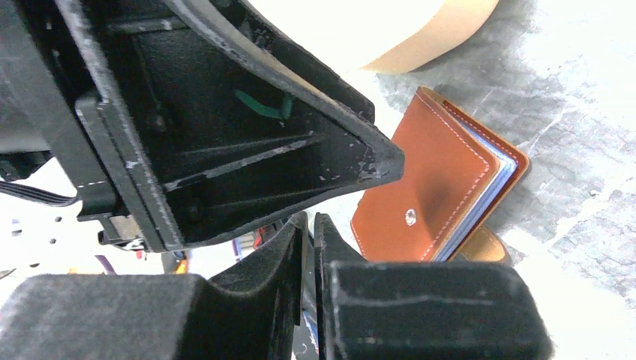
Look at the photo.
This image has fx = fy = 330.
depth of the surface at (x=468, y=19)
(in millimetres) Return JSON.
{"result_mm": 149}
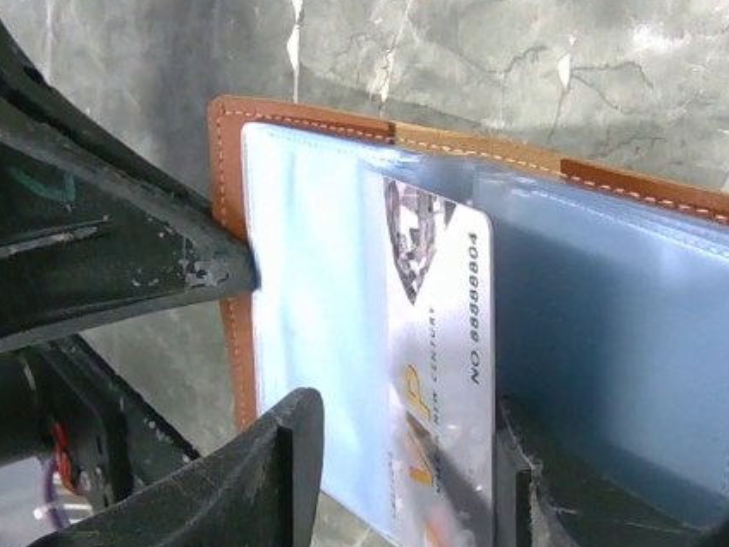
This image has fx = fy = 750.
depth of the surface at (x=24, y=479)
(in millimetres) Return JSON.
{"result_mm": 542}
